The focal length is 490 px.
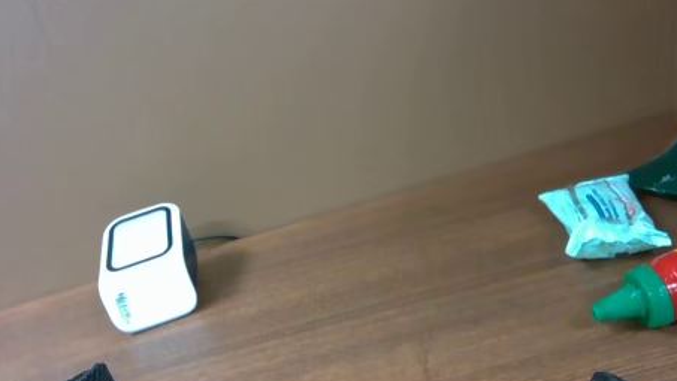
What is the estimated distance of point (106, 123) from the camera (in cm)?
57.7

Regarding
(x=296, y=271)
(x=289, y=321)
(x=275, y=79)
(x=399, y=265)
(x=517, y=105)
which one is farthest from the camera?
(x=517, y=105)

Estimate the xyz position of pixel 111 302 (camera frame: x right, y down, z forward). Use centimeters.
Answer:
(-22.8, 11.3, 48.4)

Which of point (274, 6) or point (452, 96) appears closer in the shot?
point (274, 6)

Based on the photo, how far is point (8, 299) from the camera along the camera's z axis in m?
0.647

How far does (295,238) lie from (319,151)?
0.370 feet

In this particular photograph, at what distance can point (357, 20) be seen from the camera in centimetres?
56.2

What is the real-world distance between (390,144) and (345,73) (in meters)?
0.105

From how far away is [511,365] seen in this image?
0.324m

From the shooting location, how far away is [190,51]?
0.558m

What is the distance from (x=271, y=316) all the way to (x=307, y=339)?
6.0cm

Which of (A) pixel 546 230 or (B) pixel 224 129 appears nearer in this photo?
(A) pixel 546 230

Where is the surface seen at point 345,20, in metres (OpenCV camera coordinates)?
(0.009, -0.193, 0.561)

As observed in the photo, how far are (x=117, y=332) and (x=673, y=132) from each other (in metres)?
0.683

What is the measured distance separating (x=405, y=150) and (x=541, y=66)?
0.196 metres

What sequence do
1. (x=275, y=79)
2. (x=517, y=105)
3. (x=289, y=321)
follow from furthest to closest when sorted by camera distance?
(x=517, y=105) > (x=275, y=79) > (x=289, y=321)

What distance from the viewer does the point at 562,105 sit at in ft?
2.047

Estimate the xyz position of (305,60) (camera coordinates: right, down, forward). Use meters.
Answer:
(-0.038, -0.150, 0.573)

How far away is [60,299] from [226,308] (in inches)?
10.85

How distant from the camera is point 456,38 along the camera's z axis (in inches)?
22.85

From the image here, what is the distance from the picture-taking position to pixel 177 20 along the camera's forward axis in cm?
54.4

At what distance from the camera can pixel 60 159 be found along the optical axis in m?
0.587

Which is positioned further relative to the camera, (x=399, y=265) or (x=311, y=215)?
(x=311, y=215)
